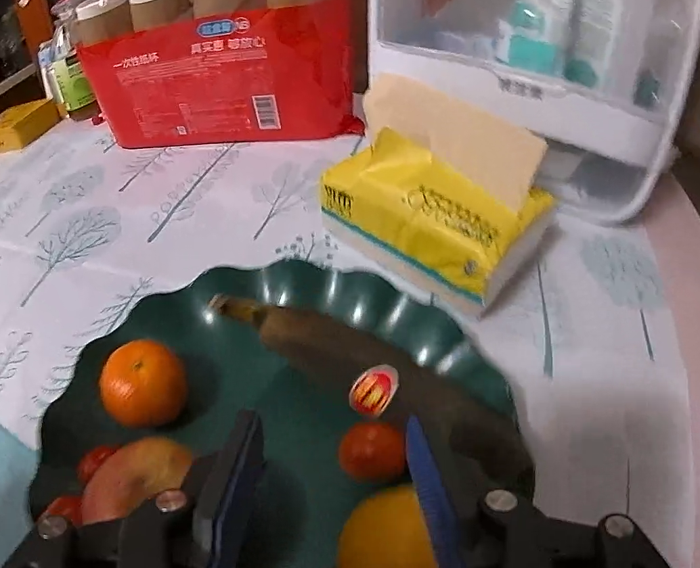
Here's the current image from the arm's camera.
Q1. What's the range from the camera to pixel (287, 26)?
A1. 29.8 centimeters

Q2. Roughly how far is pixel (99, 551) from pixel (365, 485) in the actual scene?
A2. 13.0 centimeters

Q3. How much distance separates the camera from pixel (651, 75)?
A3. 21.4 centimeters

Q4. How far is pixel (60, 475) from where the picture was taken?
A4. 15.2 centimeters

Q5. Does pixel (72, 342) lie farther from the camera than pixel (99, 551)? Return a boolean.
A5. true

Q6. So how far away from us is pixel (365, 485) in this picture?
A6. 16.8 centimeters

Q7. Tell me if pixel (383, 412) is beyond 30 centimeters from the camera. Return a boolean.
A7. false

